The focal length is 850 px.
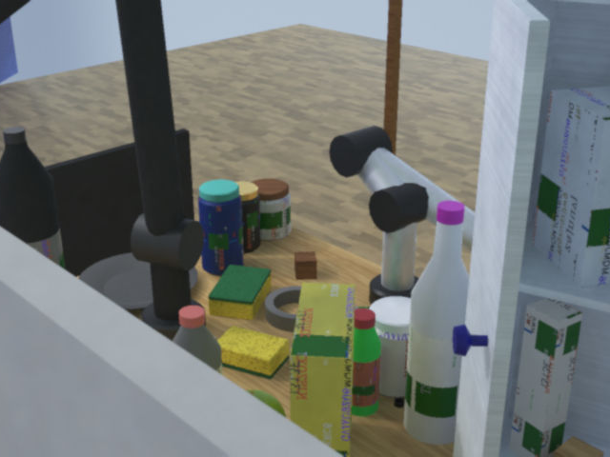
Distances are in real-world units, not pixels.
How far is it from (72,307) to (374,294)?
107.7 cm

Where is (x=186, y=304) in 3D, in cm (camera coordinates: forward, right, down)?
(124.2, -17.4, 11.1)

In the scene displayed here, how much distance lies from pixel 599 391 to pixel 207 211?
2.193ft

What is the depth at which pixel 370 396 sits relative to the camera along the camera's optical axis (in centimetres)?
108.4

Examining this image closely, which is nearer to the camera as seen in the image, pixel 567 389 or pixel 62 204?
pixel 567 389

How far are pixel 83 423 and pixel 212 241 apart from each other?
1144 millimetres

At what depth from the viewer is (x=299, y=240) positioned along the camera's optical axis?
1.569 meters

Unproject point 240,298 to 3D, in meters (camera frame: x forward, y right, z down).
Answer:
(1.302, -0.099, 0.108)

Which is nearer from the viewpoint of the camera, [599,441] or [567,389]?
[567,389]

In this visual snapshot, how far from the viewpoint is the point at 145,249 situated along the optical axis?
1.192 meters

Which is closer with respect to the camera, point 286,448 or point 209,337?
point 286,448

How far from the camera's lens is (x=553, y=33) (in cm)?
87.3

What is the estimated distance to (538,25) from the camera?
598 millimetres

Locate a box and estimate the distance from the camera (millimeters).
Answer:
(599, 183), 774 millimeters

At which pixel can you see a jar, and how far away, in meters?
[274, 208], 1.534 meters

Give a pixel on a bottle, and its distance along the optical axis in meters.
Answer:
[365, 364], 1.061 meters

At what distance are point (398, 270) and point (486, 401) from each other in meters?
0.574

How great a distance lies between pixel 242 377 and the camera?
1.171 metres

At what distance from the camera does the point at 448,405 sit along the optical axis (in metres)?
1.022

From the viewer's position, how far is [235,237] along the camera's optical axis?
141.7cm
